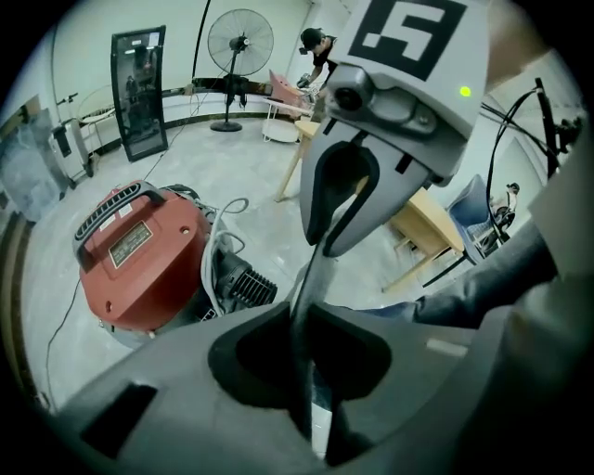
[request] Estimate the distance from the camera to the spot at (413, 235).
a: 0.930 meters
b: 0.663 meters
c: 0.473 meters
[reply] c
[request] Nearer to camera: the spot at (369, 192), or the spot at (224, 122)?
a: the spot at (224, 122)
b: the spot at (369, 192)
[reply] b
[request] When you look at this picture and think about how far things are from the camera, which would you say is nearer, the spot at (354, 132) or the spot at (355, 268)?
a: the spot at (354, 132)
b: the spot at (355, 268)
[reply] a
